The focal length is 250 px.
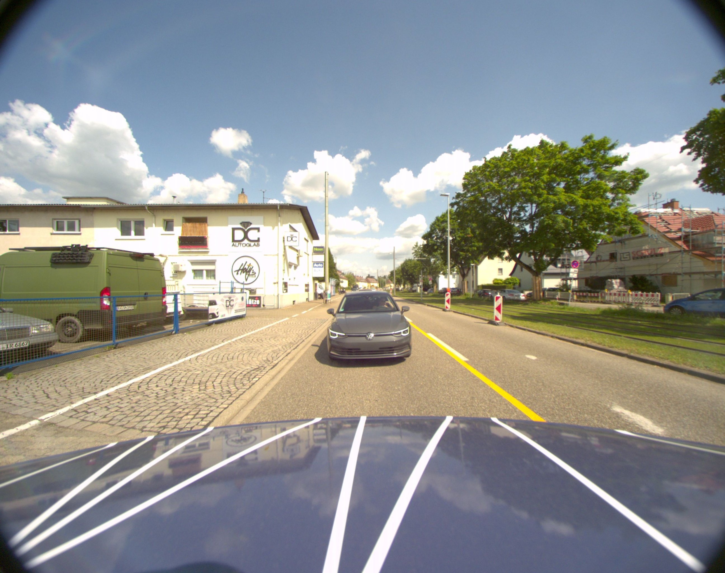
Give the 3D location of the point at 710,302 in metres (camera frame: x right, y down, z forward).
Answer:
(15.51, 0.60, 11.40)

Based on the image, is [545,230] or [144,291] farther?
[545,230]

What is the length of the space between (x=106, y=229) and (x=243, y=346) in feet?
62.8

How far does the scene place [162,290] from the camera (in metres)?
8.46

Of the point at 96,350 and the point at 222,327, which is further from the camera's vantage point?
the point at 222,327

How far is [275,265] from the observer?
17901 millimetres

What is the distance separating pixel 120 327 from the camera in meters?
6.42

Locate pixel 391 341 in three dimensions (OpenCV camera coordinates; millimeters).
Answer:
(515, 961, 4741)

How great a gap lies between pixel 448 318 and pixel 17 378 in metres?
13.8

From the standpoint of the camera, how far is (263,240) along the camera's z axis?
1786cm

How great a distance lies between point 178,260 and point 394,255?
40.0 meters

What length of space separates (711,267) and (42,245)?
52916mm

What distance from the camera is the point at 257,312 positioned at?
16.4 metres

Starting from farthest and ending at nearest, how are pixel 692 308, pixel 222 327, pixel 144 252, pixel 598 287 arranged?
pixel 598 287 → pixel 144 252 → pixel 692 308 → pixel 222 327

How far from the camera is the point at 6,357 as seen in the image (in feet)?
15.2

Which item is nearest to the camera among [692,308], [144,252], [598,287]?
[692,308]

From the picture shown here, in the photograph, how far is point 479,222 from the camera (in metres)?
23.1

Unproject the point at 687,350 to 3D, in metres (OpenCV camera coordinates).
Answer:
(8.61, 1.63, 6.77)

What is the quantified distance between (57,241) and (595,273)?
2082 inches

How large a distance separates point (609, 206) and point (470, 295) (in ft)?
65.6

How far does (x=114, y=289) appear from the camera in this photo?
693 centimetres

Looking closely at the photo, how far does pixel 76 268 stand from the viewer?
6.57 metres

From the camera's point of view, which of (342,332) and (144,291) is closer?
(342,332)
